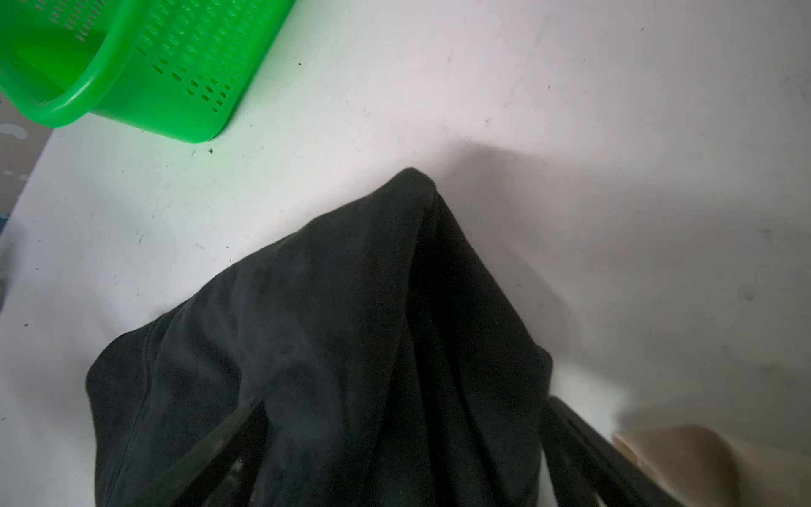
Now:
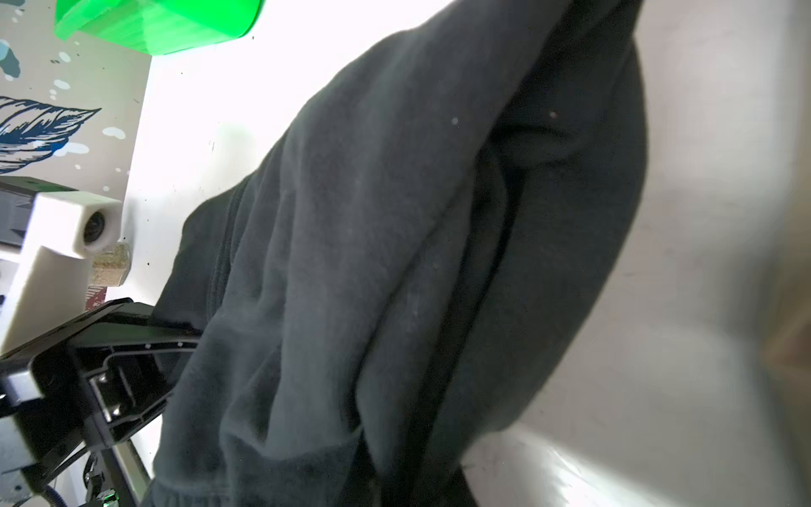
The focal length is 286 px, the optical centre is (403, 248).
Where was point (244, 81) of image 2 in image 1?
[191, 190]
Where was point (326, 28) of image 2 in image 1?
[285, 204]
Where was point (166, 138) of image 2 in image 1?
[83, 183]
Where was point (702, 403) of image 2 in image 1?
out of view
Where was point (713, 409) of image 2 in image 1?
out of view
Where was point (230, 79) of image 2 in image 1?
[175, 175]
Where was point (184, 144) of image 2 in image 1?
[104, 208]
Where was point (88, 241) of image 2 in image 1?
out of view
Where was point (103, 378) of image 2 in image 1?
out of view
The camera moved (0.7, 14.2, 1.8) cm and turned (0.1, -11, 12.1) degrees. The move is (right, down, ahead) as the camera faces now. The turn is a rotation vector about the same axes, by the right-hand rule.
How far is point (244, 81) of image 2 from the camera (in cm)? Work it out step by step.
Same point in image 1: (191, 190)
Lens distortion: small, but non-square pixels can throw off triangulation
Estimated depth ≈ 28.1 cm
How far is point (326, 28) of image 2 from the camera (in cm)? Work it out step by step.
Same point in image 1: (285, 204)
Lens distortion: small, but non-square pixels can throw off triangulation
Estimated depth ≈ 22.0 cm
